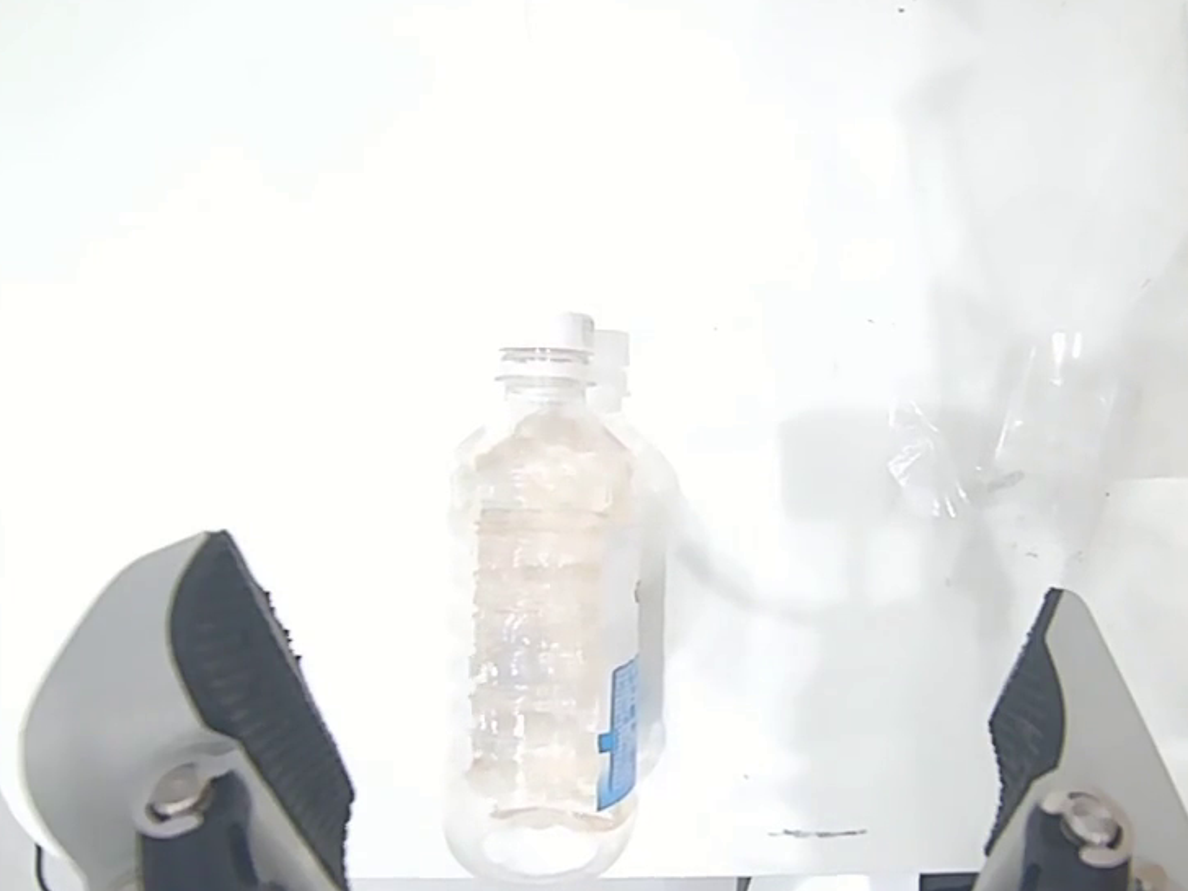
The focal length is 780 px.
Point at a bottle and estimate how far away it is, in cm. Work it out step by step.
Location: (545, 488)
Opposite edges: (540, 879), (548, 321)
Size in the image = √((548 − 540)² + (879 − 321)²) = 558 px
Real size ≈ 17.7 cm
Distance from the camera = focal length × real size / size in the image = 780 × 17.7 / 558 = 24.7 cm
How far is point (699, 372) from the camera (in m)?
0.274
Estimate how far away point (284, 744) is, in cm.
10.4
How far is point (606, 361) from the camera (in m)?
0.277
